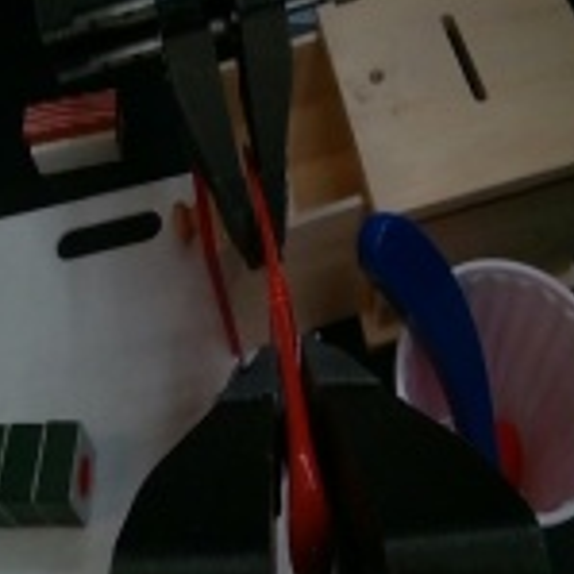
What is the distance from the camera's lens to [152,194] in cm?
45.9

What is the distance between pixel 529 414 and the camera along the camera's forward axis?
32.2 centimetres

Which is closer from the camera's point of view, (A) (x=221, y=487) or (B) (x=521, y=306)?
(A) (x=221, y=487)

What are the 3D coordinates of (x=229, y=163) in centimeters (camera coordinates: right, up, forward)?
(-2.1, 3.4, 22.1)

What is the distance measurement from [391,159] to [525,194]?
0.076 meters

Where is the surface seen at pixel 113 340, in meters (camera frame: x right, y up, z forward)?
(-0.117, -0.027, 0.403)

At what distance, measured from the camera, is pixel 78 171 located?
0.474 metres

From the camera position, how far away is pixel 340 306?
1.291 feet

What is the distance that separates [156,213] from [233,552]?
39.5 centimetres

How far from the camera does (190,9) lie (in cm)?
22.6

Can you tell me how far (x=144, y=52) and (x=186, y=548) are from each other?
19.2 cm

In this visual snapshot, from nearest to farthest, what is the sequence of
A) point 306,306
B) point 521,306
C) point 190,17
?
point 190,17, point 521,306, point 306,306

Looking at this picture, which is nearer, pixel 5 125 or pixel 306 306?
pixel 306 306

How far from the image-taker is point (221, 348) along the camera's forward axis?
398 mm

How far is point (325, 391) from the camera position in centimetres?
10.6

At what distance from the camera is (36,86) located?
52.1 centimetres

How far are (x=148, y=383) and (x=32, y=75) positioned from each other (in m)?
0.270

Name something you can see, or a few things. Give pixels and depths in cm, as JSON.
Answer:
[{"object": "small red toy", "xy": [71, 121], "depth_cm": 46.8}, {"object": "dark green sushi roll", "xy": [9, 475], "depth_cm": 33.3}, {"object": "white board", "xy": [78, 352], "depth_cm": 40.2}]
